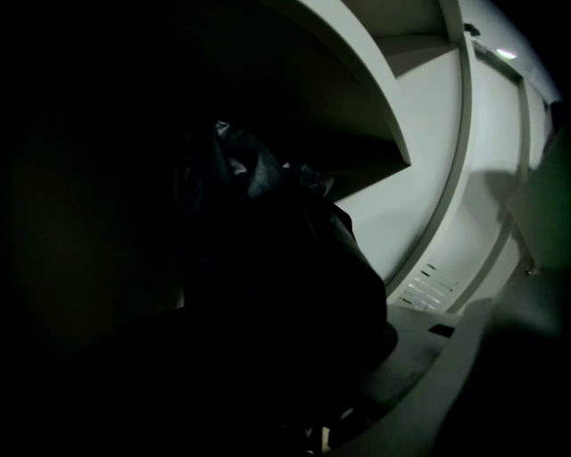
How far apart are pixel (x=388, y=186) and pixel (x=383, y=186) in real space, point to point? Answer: 0.007 metres
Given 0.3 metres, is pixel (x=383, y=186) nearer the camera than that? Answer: yes
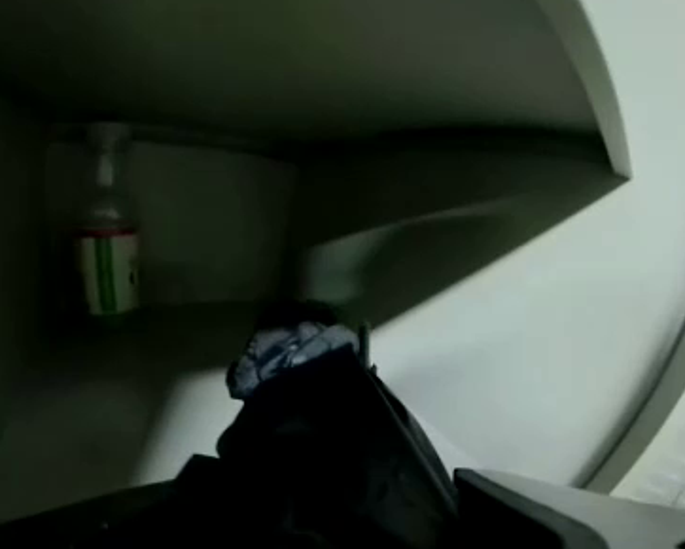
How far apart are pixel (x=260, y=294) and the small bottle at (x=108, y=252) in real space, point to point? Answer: 0.193 metres
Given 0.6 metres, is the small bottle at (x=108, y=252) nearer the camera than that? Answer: yes
